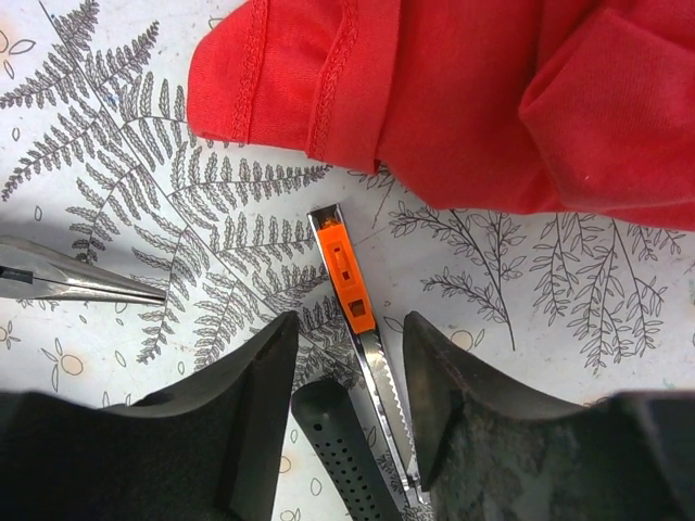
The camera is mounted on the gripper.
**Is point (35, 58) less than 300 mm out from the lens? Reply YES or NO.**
YES

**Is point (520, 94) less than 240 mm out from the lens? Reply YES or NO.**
YES

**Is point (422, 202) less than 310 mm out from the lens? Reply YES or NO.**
YES

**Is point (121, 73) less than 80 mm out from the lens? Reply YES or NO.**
NO

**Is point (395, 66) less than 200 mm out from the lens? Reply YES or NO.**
YES

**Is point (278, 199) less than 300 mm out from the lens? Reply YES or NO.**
YES

